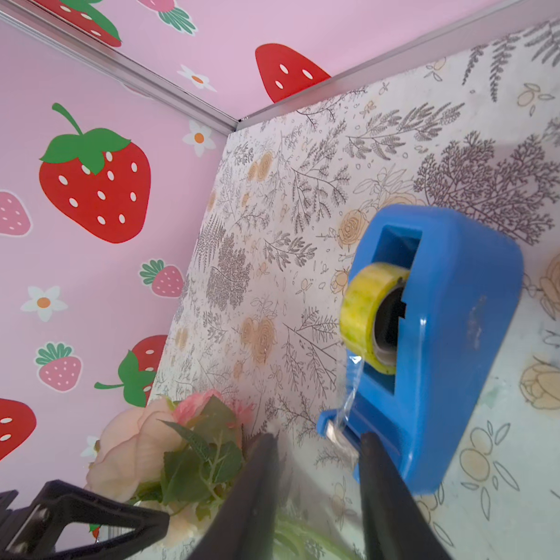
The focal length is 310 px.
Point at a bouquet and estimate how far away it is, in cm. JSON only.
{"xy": [169, 453], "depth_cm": 24.2}
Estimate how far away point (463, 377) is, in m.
0.13
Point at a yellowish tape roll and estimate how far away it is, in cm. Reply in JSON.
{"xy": [368, 319], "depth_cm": 12.2}
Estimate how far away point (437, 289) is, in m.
0.12
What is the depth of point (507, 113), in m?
0.16
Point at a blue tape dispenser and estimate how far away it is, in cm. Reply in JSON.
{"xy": [433, 290], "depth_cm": 11.6}
